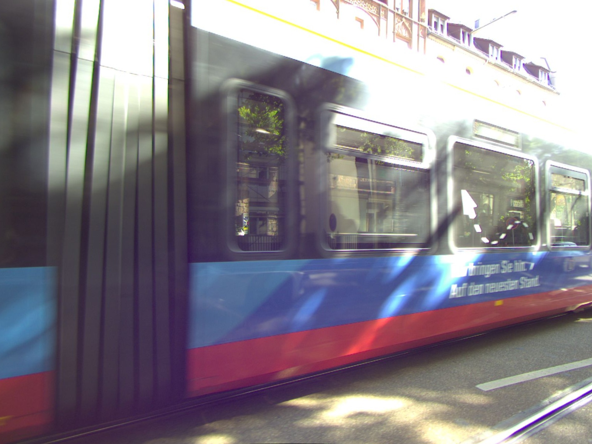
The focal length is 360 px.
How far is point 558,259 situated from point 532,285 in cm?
82

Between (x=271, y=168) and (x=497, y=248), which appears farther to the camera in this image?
(x=497, y=248)

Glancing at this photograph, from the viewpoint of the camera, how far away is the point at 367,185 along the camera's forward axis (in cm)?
335

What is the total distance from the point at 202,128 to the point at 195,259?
924mm

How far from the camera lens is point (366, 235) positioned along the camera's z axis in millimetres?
3343

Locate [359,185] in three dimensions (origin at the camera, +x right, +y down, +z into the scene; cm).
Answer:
(56, -31, 323)

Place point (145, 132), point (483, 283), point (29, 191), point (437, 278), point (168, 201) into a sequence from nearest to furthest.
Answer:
point (29, 191)
point (145, 132)
point (168, 201)
point (437, 278)
point (483, 283)

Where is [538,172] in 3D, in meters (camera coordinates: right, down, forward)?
(3.66, -0.72, 5.52)

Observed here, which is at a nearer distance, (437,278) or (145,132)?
(145,132)

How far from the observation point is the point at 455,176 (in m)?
4.29

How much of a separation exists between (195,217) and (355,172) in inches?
58.9

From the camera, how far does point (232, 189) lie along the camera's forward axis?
9.07ft

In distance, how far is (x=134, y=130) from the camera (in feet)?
7.30

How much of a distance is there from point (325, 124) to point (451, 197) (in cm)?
186

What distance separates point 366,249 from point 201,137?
1676 millimetres

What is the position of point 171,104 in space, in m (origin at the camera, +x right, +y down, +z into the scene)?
(-0.87, -0.78, 2.53)

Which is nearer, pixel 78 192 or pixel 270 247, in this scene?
pixel 78 192

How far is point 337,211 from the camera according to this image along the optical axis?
321 cm

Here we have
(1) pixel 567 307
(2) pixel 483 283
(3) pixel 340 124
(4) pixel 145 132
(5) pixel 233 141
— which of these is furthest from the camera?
(1) pixel 567 307

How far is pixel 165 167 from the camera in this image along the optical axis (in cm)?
240

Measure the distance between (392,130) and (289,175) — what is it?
1.24 meters

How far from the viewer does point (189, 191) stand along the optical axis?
2.62 m

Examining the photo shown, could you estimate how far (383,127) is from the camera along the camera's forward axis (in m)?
3.43
